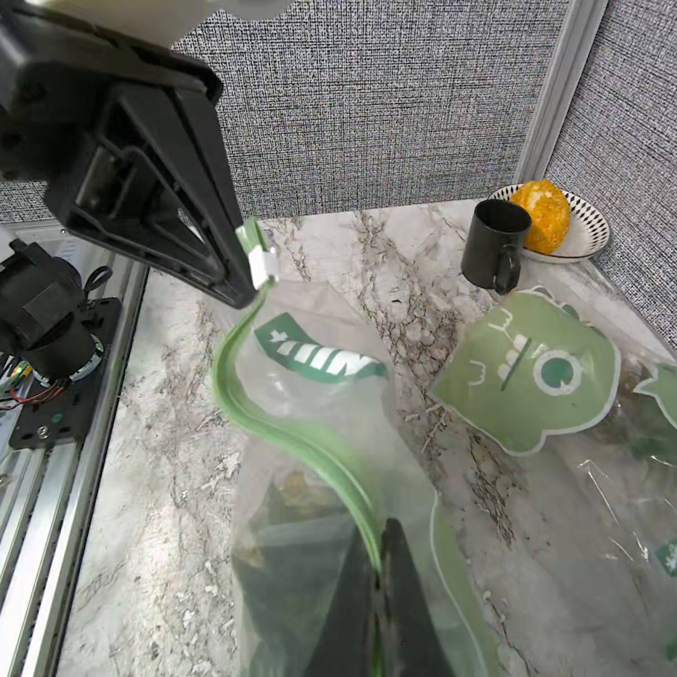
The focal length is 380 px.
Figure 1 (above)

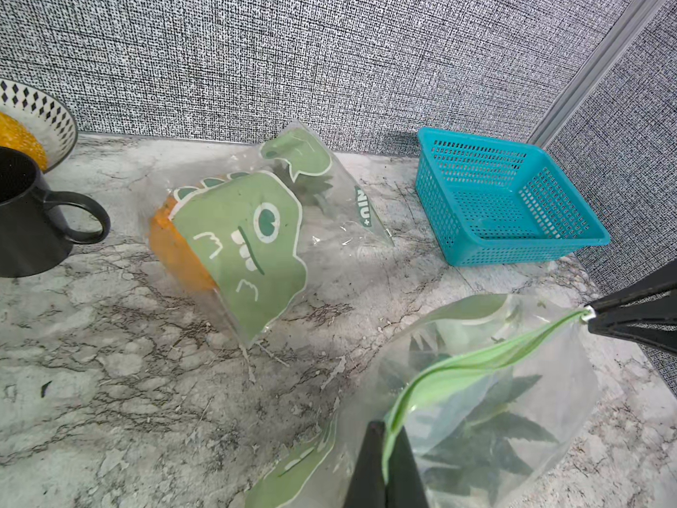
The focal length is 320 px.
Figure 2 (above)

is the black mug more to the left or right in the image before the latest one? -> Right.
